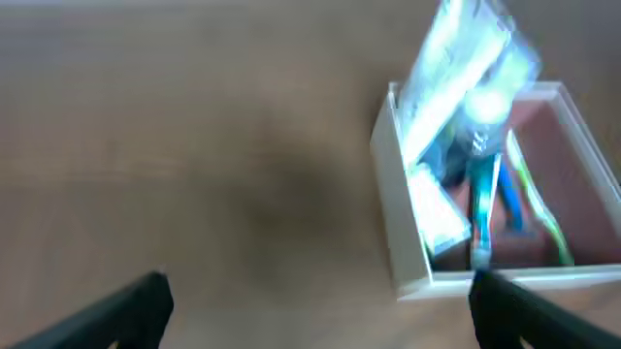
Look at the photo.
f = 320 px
> In the gripper's own frame, what is the left/right and up/down move toward the Pantene tube seen at (469, 37)?
4.3in to the right / 2.5in up
> Find the depth of the Pantene tube seen at (469, 37).
8.6in
